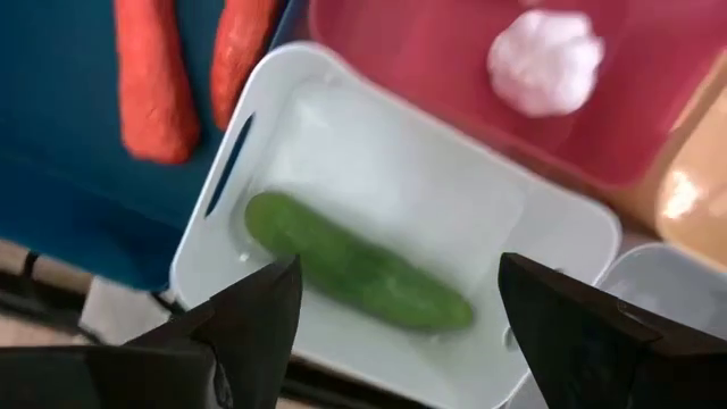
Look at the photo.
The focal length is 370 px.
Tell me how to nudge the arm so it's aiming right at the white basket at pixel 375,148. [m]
0.01 left; 0.01 up
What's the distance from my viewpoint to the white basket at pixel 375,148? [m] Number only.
0.24
